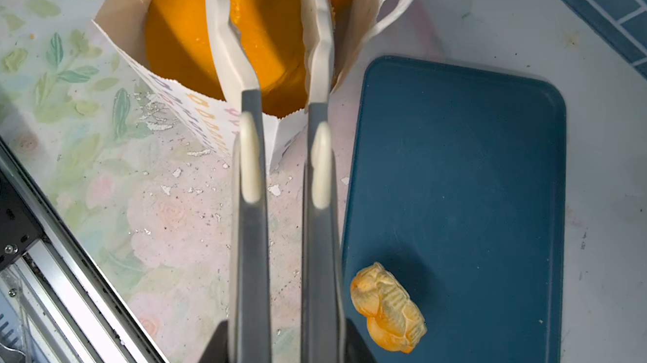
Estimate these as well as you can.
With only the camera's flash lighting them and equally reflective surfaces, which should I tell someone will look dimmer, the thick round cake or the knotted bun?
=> the knotted bun
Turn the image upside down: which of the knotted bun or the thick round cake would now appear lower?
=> the thick round cake
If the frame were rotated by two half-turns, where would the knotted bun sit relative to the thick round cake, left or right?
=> right
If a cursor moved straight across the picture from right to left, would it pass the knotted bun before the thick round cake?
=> yes
